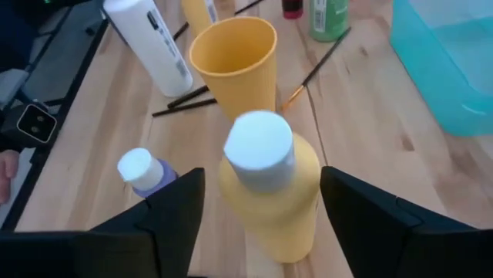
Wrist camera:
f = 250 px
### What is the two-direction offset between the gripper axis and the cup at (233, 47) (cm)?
2.3 centimeters left; 5.0 centimeters up

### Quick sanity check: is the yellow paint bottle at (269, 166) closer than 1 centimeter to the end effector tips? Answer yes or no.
no

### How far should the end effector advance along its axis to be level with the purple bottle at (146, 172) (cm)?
6.3 centimeters

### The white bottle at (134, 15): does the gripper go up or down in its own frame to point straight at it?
up

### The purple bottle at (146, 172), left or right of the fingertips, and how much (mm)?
81 millimeters left

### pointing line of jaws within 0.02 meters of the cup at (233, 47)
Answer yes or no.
no

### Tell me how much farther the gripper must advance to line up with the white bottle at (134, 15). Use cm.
18.7 centimeters

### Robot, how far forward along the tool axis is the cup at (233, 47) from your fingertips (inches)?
7.2 inches

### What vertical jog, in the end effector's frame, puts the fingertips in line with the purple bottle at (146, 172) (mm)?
32 millimeters down

